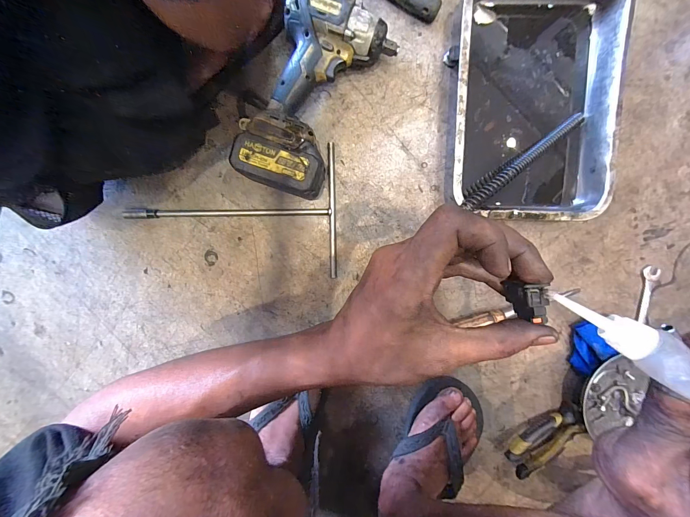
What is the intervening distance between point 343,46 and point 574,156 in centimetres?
36.0

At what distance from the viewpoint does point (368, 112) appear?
416 mm

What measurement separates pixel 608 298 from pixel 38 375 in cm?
91.3

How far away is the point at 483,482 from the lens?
0.48 m

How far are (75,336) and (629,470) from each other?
25.33 inches

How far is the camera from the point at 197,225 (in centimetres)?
43.4

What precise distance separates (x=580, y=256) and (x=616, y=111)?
19.5 centimetres

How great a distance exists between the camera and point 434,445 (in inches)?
16.43

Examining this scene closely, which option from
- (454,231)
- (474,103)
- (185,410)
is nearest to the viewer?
(454,231)

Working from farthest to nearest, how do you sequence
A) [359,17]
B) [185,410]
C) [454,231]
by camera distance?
1. [359,17]
2. [185,410]
3. [454,231]

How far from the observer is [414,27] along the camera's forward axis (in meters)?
0.41

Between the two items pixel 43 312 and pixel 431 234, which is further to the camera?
pixel 43 312

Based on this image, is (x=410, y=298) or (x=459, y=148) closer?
(x=410, y=298)

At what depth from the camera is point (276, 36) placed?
395mm

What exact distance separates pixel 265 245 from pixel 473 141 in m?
0.34

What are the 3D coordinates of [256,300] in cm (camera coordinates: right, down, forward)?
(-13.8, 6.6, 45.0)

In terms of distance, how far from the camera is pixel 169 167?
1.382 ft

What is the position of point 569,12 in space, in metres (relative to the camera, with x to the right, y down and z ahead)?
(0.302, -0.331, 0.391)

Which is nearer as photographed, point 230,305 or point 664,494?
point 664,494

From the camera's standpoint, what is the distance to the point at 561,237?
1.413 ft

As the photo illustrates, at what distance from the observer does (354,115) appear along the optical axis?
417 millimetres

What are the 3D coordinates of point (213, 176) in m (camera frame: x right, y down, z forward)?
(-0.193, -0.121, 0.426)

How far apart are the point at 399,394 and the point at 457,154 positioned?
36.7 centimetres
